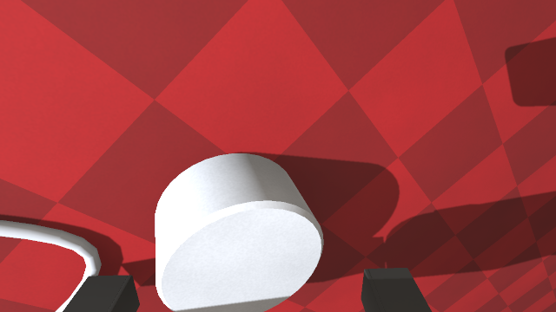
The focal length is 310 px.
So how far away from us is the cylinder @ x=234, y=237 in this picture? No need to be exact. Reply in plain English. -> The cylinder @ x=234, y=237 appears at a camera distance of 86 millimetres.
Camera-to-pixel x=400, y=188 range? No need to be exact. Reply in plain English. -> Pixel x=400, y=188 lies at roughly 146 millimetres from the camera.
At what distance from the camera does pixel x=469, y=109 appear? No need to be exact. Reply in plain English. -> The z-distance from the camera to pixel x=469, y=109 is 133 millimetres.
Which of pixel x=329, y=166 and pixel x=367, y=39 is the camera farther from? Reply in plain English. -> Checking pixel x=329, y=166 against pixel x=367, y=39, the farther from the camera turns out to be pixel x=329, y=166.
